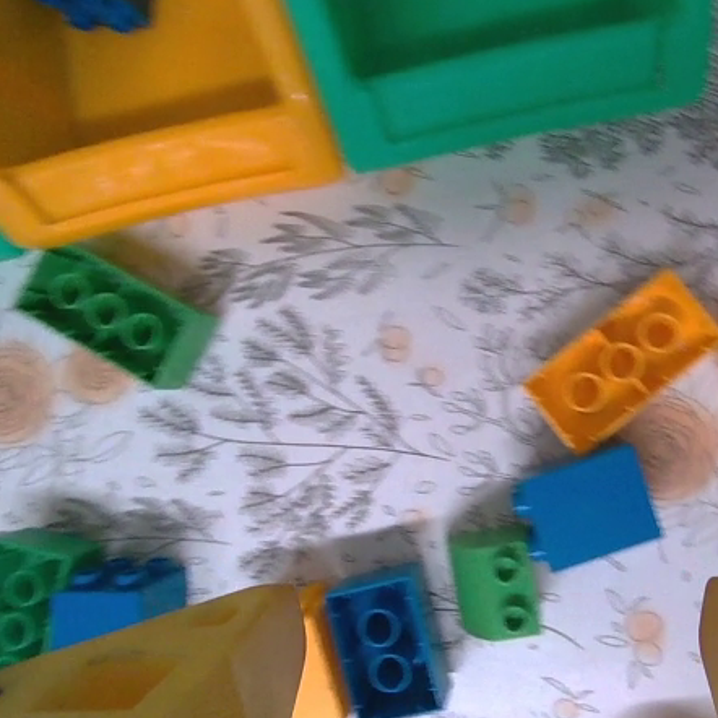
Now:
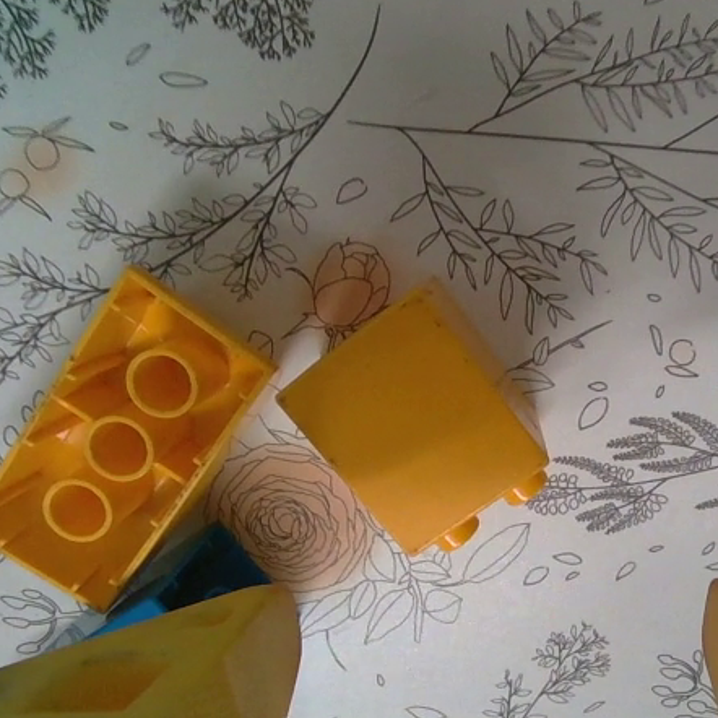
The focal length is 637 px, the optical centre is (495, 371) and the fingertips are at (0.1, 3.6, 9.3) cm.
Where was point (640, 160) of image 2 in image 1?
out of view
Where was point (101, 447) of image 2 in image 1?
[613, 359]
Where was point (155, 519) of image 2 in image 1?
[628, 405]
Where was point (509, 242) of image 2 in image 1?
out of view
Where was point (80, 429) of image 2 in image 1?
[602, 347]
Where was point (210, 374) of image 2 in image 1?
[685, 334]
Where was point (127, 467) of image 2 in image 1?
[621, 374]
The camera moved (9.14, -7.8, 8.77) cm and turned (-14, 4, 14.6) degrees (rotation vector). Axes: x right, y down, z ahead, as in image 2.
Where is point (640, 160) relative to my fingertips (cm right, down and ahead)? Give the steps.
Match in image 1: out of view, so can't triangulate
Estimated depth ≈ 13.1 cm
Right of the camera = (x - centre x) · depth / focal length = (640 - 495) · 13.1 / 637 = 3.0 cm
Down from the camera = (y - centre y) · depth / focal length = (160 - 371) · 13.1 / 637 = -4.3 cm
From the fingertips = (right, down, depth) - fingertips = (3.0, -4.3, 13.1) - (0.1, 3.6, 9.3) = (2.9, -7.9, 3.8) cm
Between the fingers? no
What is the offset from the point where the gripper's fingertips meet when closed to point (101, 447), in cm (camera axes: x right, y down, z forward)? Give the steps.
Match in image 1: (613, 359)
Lens distortion: small
Corrected for the turn = (613, 359) rotated by (14, -4, -14.6) degrees = (544, 177)
Shift in x = 544 - 101 = 443 px
Pixels from centre = 544 - 495 = 49 px
Depth = (focal length · move right - pixels from centre · move ahead) / shift = (637 · 9.14 - 49 · 8.77) / 443 = (5822.18 - 429.73) / 443 = 5392.45 / 443 = 12.2 cm
Right of the camera = (x - centre x) · depth / focal length = (101 - 495) · 12.2 / 637 = -7.5 cm
Down from the camera = (y - centre y) · depth / focal length = (447 - 371) · 12.2 / 637 = 1.5 cm
From the fingertips = (right, down, depth) - fingertips = (-7.5, 1.5, 12.2) - (0.1, 3.6, 9.3) = (-7.6, -2.1, 2.9) cm
Between the fingers? no
